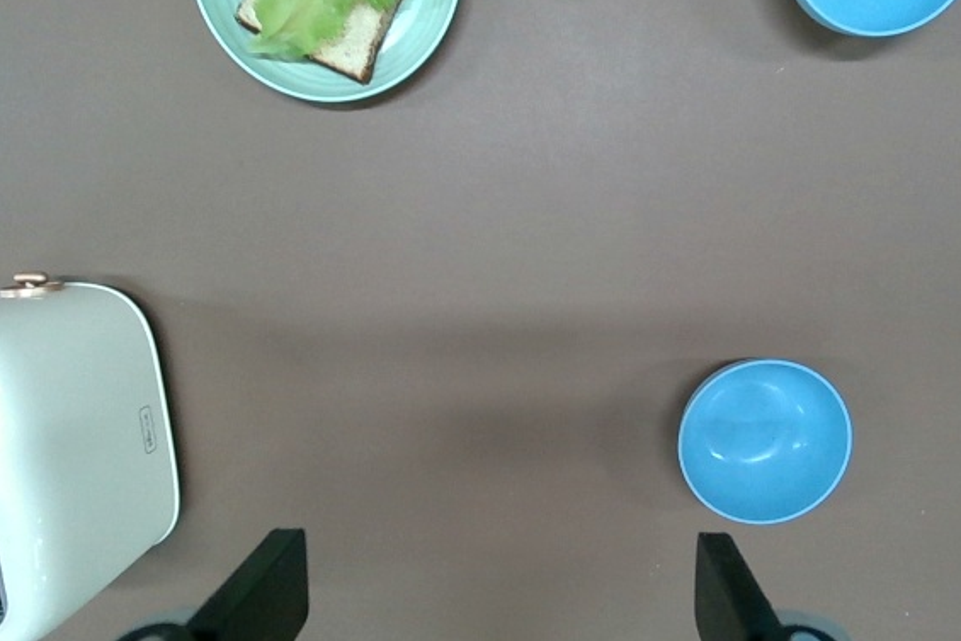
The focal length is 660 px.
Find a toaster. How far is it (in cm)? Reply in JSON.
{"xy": [85, 444], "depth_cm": 44.8}
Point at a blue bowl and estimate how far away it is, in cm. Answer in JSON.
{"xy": [766, 427], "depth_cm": 55.1}
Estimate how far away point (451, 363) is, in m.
0.550
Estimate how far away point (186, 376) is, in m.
0.553
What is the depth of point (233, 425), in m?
0.561
